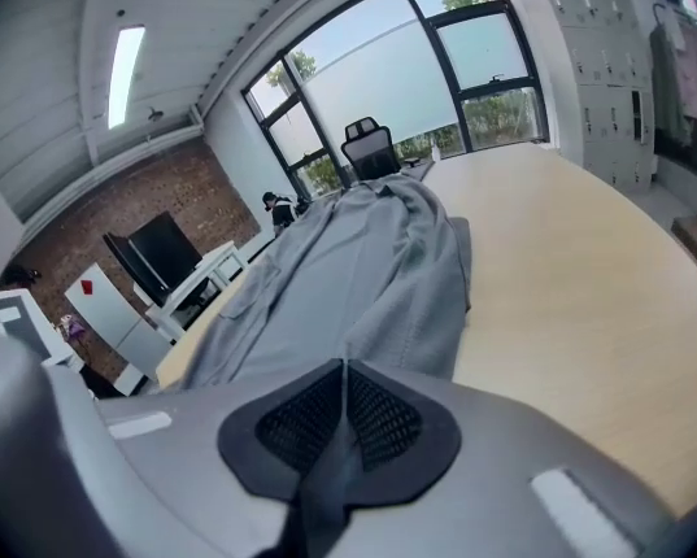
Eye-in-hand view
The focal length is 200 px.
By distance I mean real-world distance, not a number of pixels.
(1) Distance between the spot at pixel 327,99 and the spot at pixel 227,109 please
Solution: about 157.8 cm
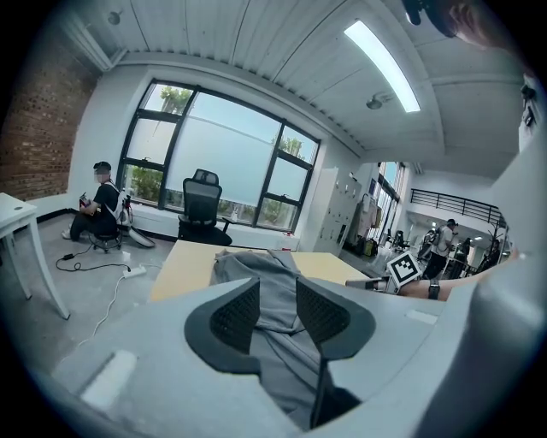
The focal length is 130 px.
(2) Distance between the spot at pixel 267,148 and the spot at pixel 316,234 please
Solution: about 176.3 cm
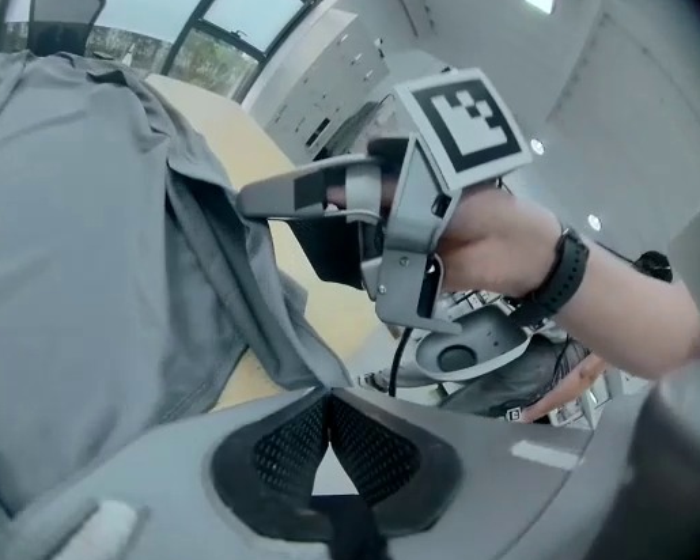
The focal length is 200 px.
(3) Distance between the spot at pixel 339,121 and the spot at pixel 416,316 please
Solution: about 265.4 cm
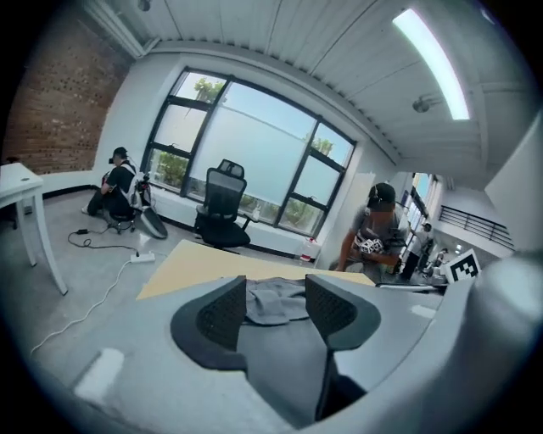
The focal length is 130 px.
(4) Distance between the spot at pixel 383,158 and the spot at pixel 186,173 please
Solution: about 363.5 cm
